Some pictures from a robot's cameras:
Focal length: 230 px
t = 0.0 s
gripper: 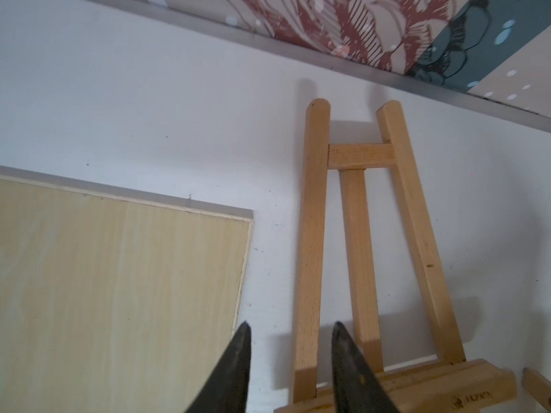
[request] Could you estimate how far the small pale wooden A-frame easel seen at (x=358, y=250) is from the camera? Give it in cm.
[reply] The camera is 20.6 centimetres from the small pale wooden A-frame easel seen at (x=358, y=250).
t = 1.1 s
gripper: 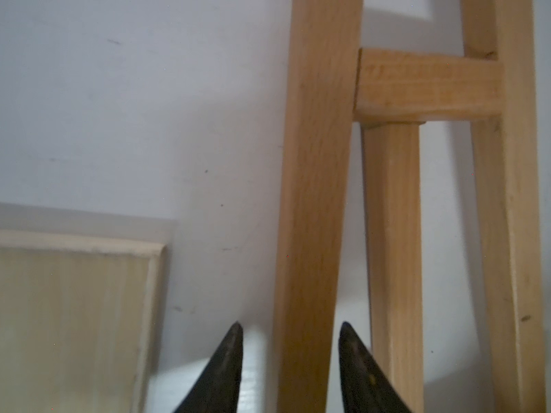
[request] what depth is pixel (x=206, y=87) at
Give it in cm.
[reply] 8.5 centimetres, roughly.
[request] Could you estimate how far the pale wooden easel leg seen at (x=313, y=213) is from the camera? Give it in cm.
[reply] It's 7.0 centimetres away.
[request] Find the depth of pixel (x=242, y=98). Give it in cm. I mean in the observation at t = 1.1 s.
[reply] Somewhere near 8.8 centimetres.
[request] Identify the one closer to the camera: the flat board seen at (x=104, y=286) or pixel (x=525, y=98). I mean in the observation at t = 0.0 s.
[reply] The flat board seen at (x=104, y=286).
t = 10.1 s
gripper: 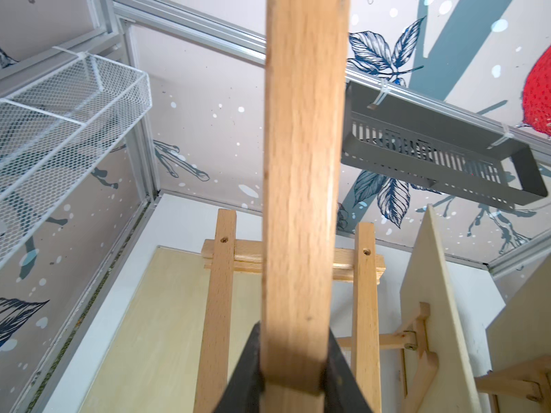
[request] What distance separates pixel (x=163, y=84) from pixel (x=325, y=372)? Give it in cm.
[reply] Approximately 55.8 centimetres.
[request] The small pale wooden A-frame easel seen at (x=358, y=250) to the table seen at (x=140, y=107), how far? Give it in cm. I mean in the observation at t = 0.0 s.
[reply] Approximately 22.5 centimetres.
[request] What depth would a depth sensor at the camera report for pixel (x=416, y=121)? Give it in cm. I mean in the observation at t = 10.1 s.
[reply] 43.8 centimetres from the camera.
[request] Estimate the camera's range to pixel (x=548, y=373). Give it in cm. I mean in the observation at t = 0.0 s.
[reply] Looks like 23.2 centimetres.
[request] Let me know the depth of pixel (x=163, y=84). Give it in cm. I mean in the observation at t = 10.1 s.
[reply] Its depth is about 48.8 centimetres.
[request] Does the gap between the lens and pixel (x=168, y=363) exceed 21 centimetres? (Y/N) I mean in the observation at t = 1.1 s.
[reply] N.
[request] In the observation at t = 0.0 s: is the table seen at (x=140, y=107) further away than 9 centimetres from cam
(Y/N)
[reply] Y.
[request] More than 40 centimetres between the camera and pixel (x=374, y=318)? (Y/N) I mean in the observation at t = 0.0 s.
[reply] N.
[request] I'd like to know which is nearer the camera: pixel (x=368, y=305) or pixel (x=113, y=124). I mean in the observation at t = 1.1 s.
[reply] Pixel (x=113, y=124).
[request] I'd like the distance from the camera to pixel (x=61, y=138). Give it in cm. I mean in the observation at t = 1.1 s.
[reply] Close to 7.6 centimetres.
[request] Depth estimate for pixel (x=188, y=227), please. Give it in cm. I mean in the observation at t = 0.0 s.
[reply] Looks like 20.1 centimetres.
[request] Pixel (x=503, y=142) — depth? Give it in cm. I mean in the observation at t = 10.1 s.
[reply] Close to 44.3 centimetres.
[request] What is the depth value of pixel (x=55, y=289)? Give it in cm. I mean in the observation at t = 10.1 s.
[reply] The depth is 44.5 centimetres.
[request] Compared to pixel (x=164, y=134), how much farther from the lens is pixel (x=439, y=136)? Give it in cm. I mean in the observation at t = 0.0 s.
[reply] 3.6 centimetres.
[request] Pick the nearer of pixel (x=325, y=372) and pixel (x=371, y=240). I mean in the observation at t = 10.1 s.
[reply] Pixel (x=325, y=372) is closer.
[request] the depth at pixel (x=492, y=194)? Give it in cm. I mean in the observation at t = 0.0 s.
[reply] I'd estimate 24.5 centimetres.
